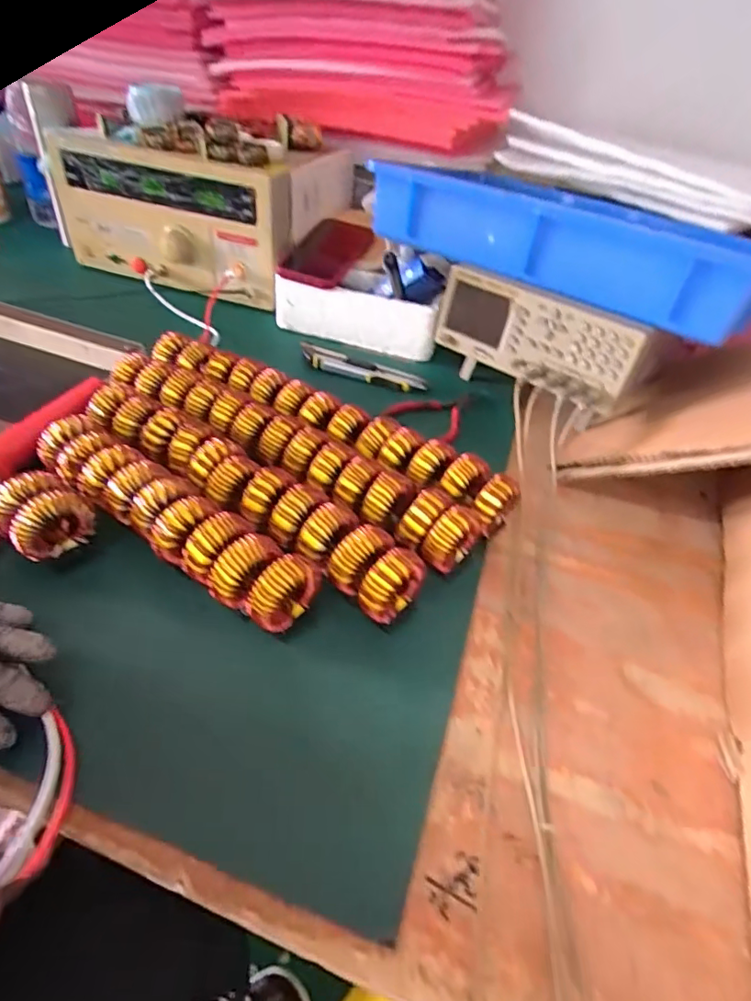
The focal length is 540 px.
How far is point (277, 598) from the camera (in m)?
0.341
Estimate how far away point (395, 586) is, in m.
0.353
